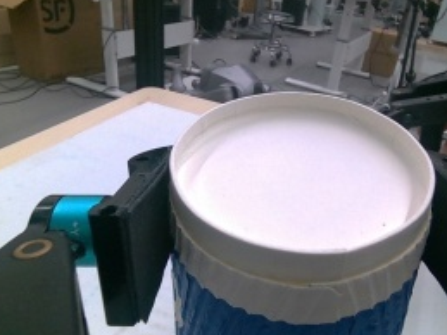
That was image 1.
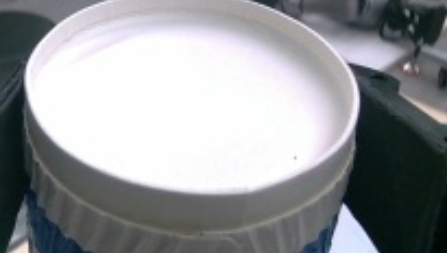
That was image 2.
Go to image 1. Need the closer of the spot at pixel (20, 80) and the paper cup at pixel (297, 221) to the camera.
The paper cup at pixel (297, 221), I think.
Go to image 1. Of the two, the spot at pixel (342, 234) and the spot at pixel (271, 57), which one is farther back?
The spot at pixel (271, 57) is farther.
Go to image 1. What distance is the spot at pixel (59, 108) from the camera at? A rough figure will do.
Depth: 2.1 meters.
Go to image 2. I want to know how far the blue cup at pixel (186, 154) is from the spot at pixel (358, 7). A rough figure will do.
Close to 2.0 meters.
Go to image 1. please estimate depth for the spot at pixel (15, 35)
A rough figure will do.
That's 2.3 meters.
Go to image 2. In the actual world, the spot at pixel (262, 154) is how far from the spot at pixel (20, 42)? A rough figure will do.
They're about 1.2 meters apart.
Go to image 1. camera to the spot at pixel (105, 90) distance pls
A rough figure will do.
2.3 meters.
